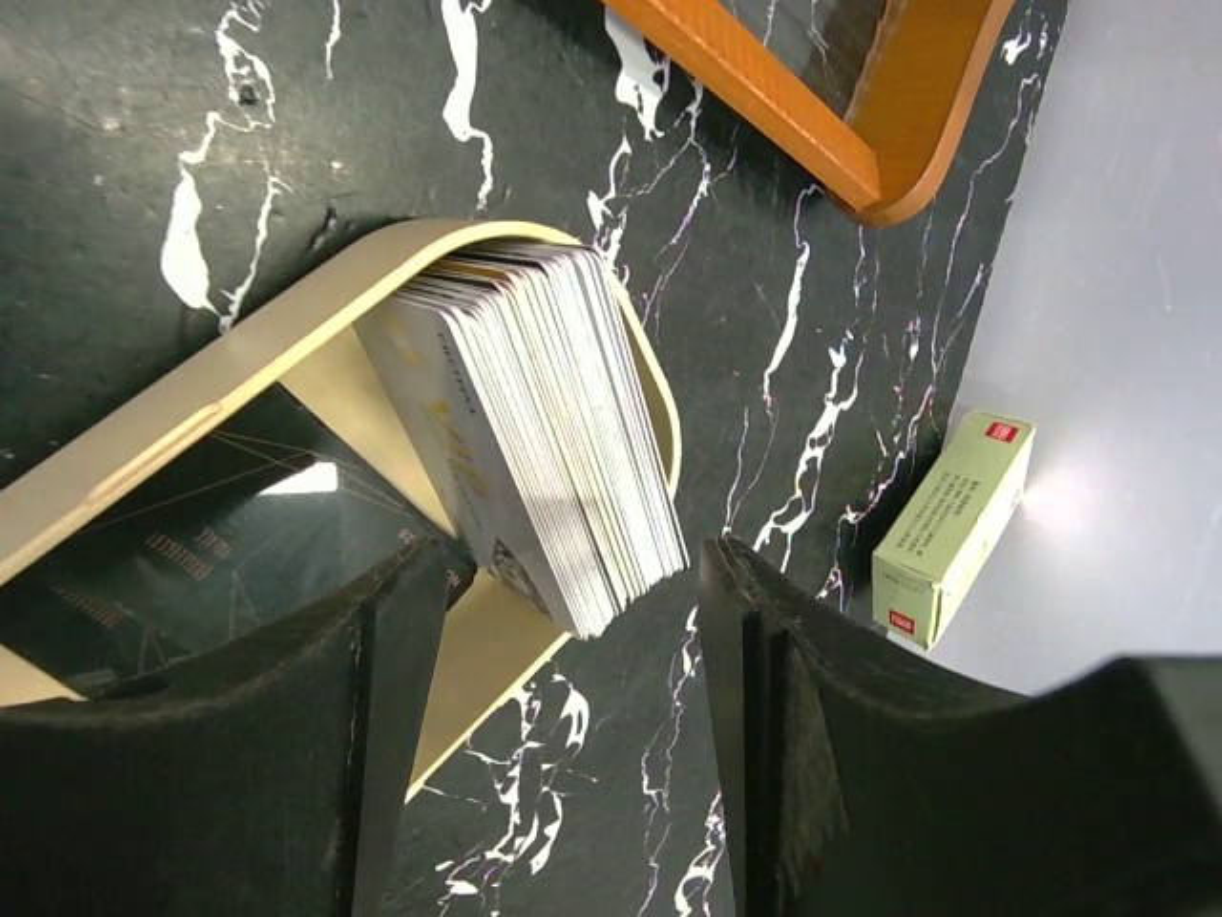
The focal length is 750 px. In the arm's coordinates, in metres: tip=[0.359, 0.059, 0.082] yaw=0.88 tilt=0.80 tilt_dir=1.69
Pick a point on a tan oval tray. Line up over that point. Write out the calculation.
Tan oval tray: pixel (298, 342)
Spot straight below the gripper: (531, 524)
Error right in the picture ≈ -0.040 m
Error up in the picture ≈ 0.041 m
Picture right, in the arm's axes = (cos(yaw), sin(yaw)) = (cos(0.88), sin(0.88)) = (0.637, 0.771)
Picture up, in the arm's axes = (-sin(yaw), cos(yaw)) = (-0.771, 0.637)
Move = error right × picture right + error up × picture up = -0.040 × (0.637, 0.771) + 0.041 × (-0.771, 0.637) = (-0.057, -0.005) m
Target = tip + move = (0.359, 0.059) + (-0.057, -0.005) = (0.302, 0.054) m
Distance to move = √((-0.057)² + (-0.005)²) = 0.057 m
Lined up before the move (within 0.02 m)? 0.057 ≥ 0.02, so no
